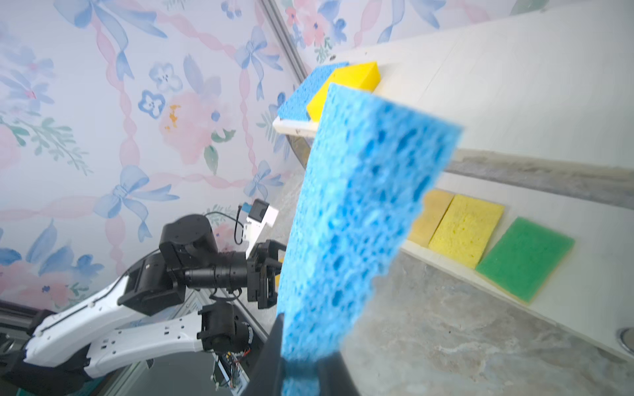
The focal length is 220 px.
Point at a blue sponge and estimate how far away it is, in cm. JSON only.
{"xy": [294, 112], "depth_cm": 36.0}
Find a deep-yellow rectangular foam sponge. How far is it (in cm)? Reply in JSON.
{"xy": [461, 237], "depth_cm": 39.7}
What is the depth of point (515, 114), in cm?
18.7
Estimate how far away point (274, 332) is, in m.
0.080
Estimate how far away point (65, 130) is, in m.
0.479
